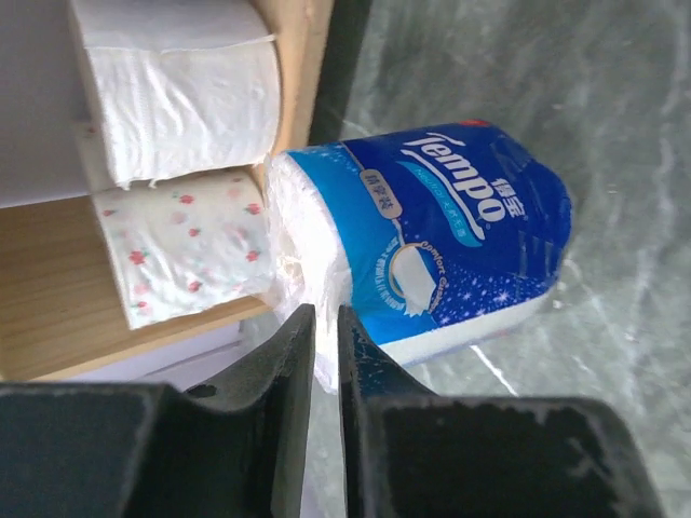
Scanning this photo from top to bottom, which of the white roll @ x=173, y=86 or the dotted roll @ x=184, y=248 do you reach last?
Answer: the dotted roll
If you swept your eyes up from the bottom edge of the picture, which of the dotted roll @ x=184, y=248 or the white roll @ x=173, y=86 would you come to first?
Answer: the dotted roll
